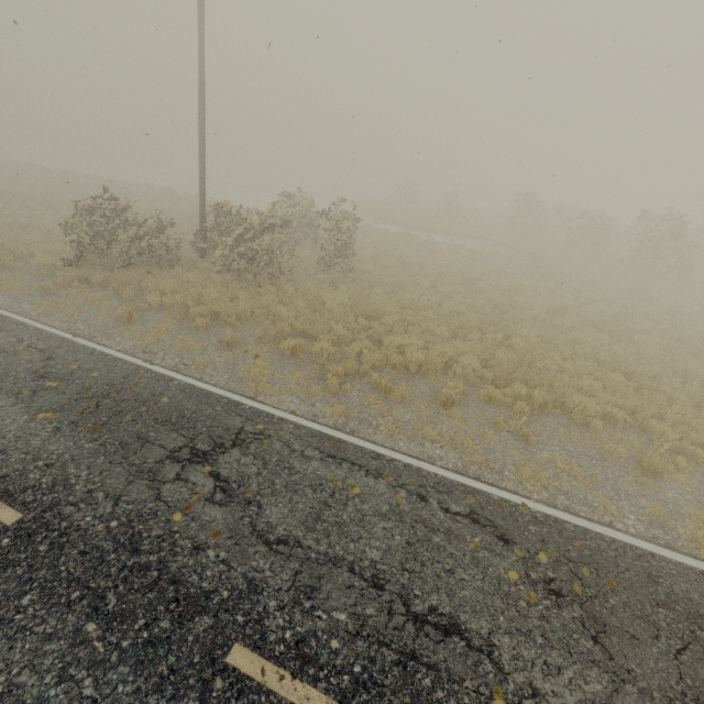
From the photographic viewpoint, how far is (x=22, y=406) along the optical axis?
6.57m

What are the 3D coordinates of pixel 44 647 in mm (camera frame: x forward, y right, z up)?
(3641, -3180, -3055)

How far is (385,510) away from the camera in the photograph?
5441mm

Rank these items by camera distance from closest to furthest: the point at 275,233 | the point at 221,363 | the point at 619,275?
the point at 221,363, the point at 275,233, the point at 619,275

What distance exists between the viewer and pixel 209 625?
155 inches

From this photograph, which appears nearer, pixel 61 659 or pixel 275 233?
pixel 61 659

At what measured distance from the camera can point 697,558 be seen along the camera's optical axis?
5.38 m

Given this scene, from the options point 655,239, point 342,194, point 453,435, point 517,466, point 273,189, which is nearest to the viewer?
point 517,466

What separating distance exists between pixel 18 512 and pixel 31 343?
212 inches

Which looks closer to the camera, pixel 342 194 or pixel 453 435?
pixel 453 435

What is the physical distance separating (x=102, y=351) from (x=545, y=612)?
998 centimetres

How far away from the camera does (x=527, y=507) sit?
5.79 meters

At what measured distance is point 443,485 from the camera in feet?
19.8

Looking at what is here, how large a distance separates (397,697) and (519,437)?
5265 millimetres

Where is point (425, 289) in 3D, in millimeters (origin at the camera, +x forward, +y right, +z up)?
(14672, 3049, 2591)

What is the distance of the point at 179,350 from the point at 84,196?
21.7 metres

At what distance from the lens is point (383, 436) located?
23.4 ft
